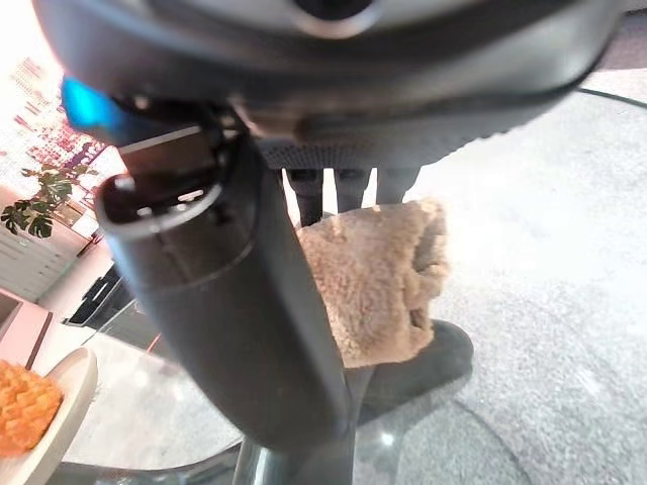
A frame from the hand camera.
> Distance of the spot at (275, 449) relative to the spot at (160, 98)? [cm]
Around 10.4 cm.
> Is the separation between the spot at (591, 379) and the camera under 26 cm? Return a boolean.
false
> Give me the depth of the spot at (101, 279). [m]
Approximately 0.902 m.
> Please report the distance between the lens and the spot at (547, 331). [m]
Maybe 0.435 m.
